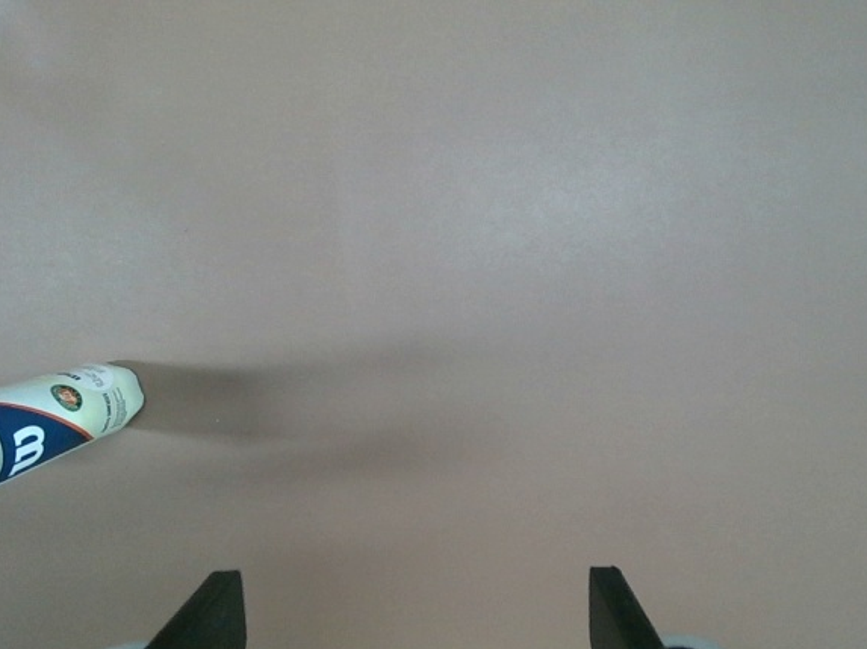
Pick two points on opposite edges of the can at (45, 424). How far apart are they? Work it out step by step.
Real size ≈ 6.8 cm
Opposite edges: (25, 381), (60, 455)
Size in pixels = √((60 − 25)² + (455 − 381)²) = 82 px
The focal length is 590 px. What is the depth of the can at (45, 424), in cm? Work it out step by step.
Distance = focal length × real size / size in pixels = 590 × 6.8 / 82 = 48.9 cm
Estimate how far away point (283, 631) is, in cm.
67.0
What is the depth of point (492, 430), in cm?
62.6
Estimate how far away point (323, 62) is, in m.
0.567
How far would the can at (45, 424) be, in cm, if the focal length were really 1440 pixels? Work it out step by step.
Distance = focal length × real size / size in pixels = 1440 × 6.8 / 82 = 119.4 cm
